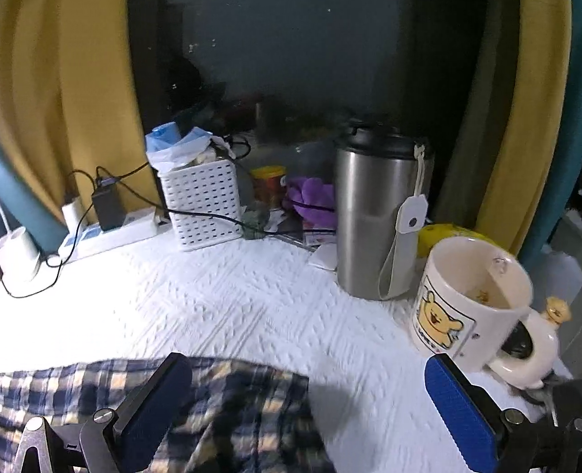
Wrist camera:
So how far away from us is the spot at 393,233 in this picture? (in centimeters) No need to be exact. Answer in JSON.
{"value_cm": 21}
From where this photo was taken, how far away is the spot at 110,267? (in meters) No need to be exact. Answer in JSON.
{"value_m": 0.34}
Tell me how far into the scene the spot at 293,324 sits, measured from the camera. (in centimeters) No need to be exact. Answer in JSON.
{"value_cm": 25}
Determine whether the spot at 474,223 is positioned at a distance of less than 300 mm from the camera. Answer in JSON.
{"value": false}
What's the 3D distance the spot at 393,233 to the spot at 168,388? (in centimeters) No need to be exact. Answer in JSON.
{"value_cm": 19}
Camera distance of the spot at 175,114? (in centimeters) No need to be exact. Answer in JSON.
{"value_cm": 38}
